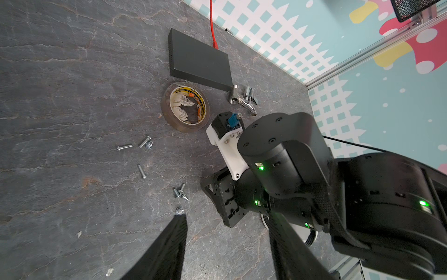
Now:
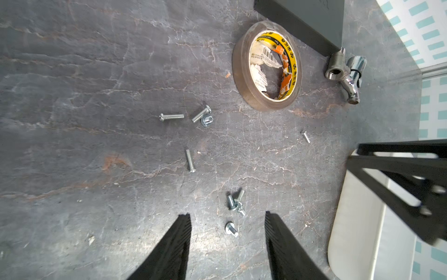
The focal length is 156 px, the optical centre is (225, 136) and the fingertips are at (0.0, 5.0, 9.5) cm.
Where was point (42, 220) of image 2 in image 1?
[45, 225]
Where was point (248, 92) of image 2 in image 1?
[174, 123]
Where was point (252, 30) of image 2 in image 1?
[168, 89]
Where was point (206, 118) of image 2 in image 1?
[149, 144]
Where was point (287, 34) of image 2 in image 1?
[196, 85]
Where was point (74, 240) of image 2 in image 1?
[67, 235]
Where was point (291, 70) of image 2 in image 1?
[201, 104]
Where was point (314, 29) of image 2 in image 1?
[211, 80]
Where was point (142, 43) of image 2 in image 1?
[100, 109]
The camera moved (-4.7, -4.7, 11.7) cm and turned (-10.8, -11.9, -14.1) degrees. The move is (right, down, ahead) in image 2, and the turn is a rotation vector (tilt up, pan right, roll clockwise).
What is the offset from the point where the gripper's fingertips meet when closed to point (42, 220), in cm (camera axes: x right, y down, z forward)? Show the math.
Match in image 1: (45, 225)
Lens distortion: small
Corrected for the turn = (45, 225) rotated by (10.8, 11.9, 14.1) degrees = (105, 146)
Disparity in y = 146 - 220 = -74 px
Pixels from centre = 146 - 136 = 10 px
Depth = (focal length * move down - pixels from centre * move ahead) / disparity = (156 * (-4.7) - 10 * 11.7) / (-74) = (-733.2 - 117) / (-74) = -850.2 / (-74) = 11.5 cm
Right of the camera ≈ -13.5 cm
Down from the camera ≈ 5.8 cm
From the fingertips = (right, down, depth) - fingertips = (-13.5, 5.8, 11.5) - (0.0, 5.0, 9.5) = (-13.5, 0.8, 2.0) cm
Would closing now pinch that exact spot? no
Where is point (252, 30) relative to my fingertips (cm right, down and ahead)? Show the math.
Match in image 1: (168, 89)
Lens distortion: small
Corrected for the turn = (168, 89) rotated by (10.8, 11.9, 14.1) degrees = (216, 48)
Disparity in x = 216 - 252 = -36 px
Pixels from centre = 216 - 225 = -9 px
Depth = (focal length * move right - pixels from centre * move ahead) / disparity = (156 * (-4.7) - (-9) * 11.7) / (-36) = (-733.2 - (-105.3)) / (-36) = -627.9 / (-36) = 17.4 cm
Right of the camera ≈ 3.1 cm
Down from the camera ≈ -11.0 cm
From the fingertips = (right, down, depth) - fingertips = (3.1, -11.0, 17.4) - (0.0, 5.0, 9.5) = (3.1, -16.0, 7.9) cm
Would closing now pinch that exact spot? no
